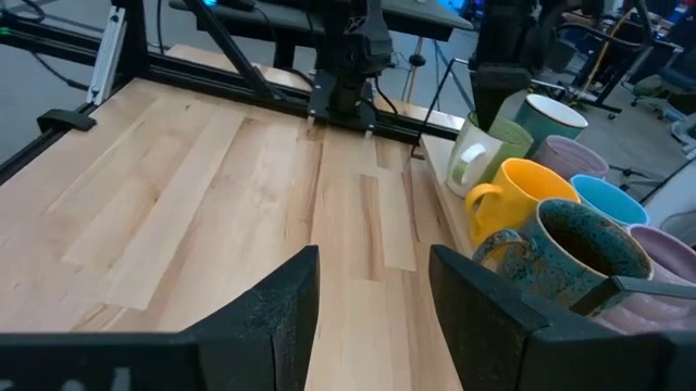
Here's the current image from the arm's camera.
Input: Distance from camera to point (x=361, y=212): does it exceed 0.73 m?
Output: No
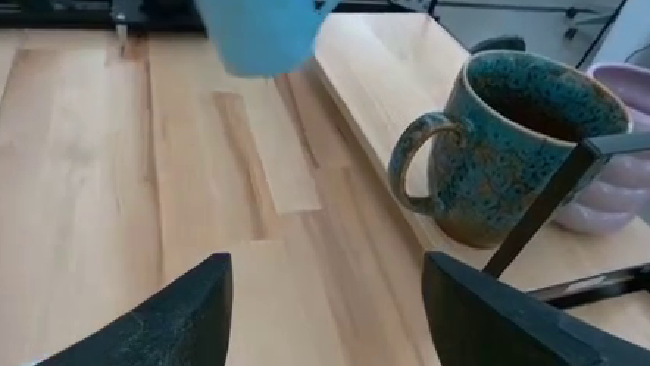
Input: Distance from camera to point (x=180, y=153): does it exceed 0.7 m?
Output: No
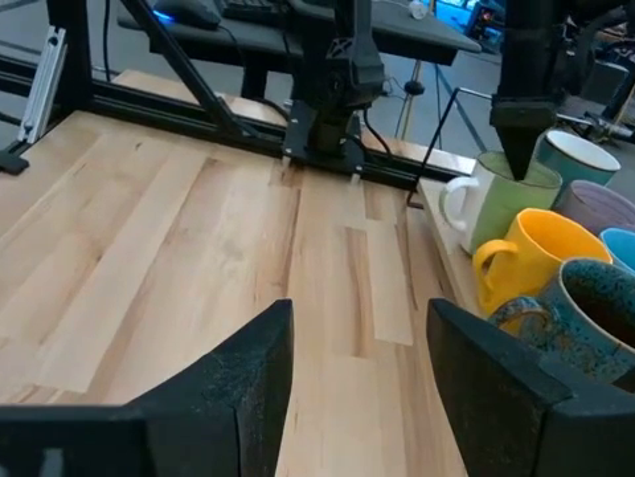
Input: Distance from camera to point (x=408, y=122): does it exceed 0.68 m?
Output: Yes
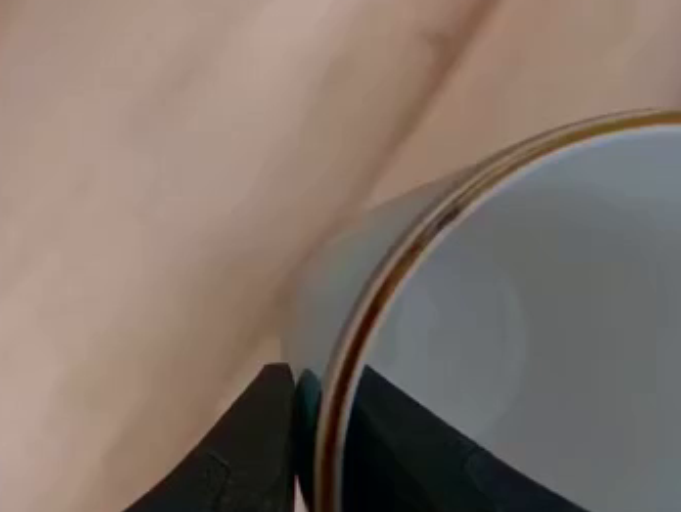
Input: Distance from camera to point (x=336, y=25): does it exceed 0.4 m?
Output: No
